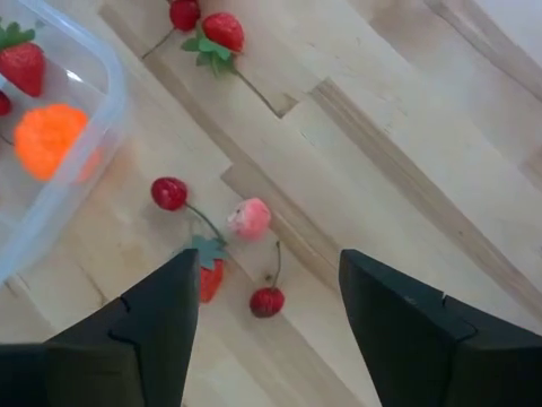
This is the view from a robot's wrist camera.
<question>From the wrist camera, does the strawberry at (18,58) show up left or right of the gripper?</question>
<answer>Left.</answer>
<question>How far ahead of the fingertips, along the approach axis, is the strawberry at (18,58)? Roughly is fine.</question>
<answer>Roughly 17 cm ahead of the tips.</answer>
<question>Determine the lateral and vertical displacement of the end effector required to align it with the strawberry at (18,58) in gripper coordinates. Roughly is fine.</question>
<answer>Shift 16 cm to the left and 6 cm up.</answer>
